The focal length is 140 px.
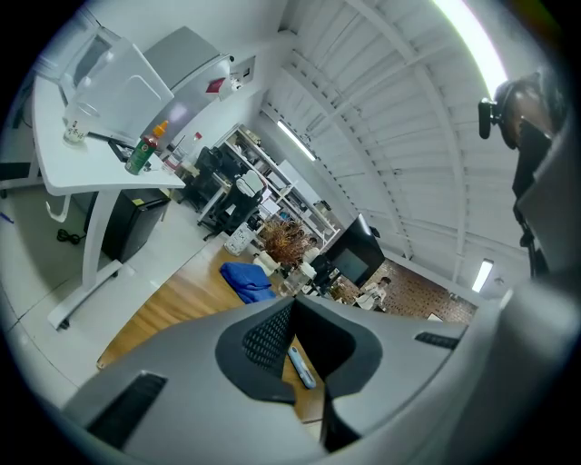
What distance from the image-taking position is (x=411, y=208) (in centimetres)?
230.0

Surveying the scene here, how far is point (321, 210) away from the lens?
3.90 m

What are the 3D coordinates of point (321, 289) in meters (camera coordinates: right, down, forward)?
(0.437, 0.830, 1.874)

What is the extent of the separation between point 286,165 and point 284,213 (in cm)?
140.2

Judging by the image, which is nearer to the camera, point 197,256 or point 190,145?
point 197,256

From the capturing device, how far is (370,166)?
2.25 meters

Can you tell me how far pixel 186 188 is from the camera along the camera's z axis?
6.888 feet

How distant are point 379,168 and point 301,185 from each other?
2180mm

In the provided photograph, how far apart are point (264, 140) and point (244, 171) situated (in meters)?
1.03

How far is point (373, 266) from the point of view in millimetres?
2085

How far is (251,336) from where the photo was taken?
61 mm

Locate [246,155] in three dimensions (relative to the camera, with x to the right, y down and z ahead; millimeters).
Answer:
(-1192, -2019, 3256)

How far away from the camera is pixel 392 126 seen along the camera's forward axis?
54.79 inches

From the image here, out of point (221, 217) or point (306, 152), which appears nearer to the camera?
point (221, 217)

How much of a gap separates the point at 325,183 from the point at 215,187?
2.98m

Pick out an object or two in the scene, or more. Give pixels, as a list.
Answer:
- knife (302,362)

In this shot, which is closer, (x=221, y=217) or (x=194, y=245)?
(x=194, y=245)

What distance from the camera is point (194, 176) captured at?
1903mm
